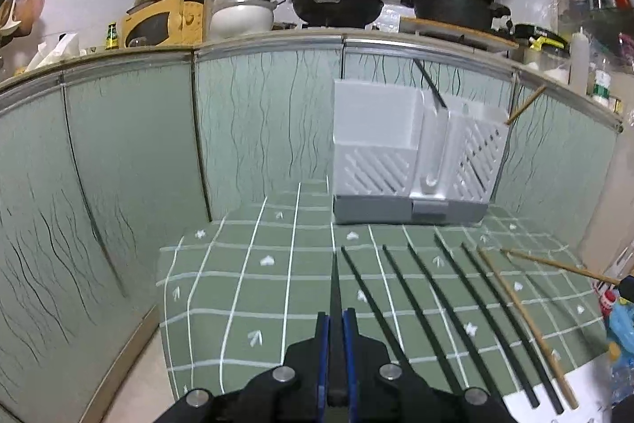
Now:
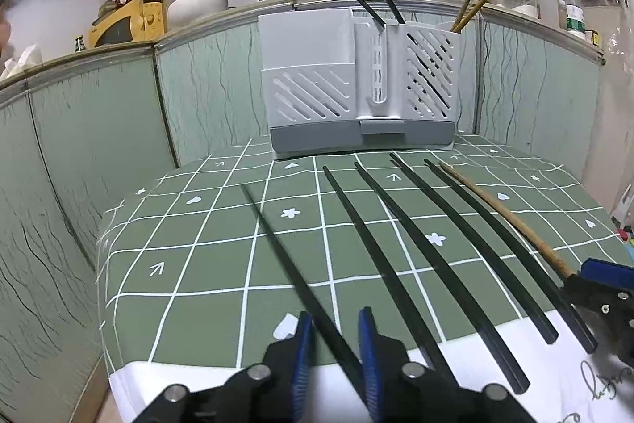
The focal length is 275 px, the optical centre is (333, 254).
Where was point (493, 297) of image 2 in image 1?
[503, 377]
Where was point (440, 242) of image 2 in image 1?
[473, 332]
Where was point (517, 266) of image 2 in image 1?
[520, 352]
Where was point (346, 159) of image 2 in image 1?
[397, 233]
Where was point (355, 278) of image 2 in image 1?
[418, 359]
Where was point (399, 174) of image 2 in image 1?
[441, 257]
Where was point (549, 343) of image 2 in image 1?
[533, 408]
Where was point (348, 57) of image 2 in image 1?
[413, 143]
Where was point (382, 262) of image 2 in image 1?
[437, 347]
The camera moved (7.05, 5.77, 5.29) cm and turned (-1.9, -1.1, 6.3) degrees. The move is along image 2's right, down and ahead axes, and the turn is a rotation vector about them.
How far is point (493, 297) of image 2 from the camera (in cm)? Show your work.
In image 1: (503, 377)
Lens distortion: too large to triangulate
Estimated depth ≈ 13.2 cm
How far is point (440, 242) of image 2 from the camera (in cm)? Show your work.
In image 1: (473, 332)
Lens distortion: too large to triangulate
Estimated depth ≈ 16.9 cm
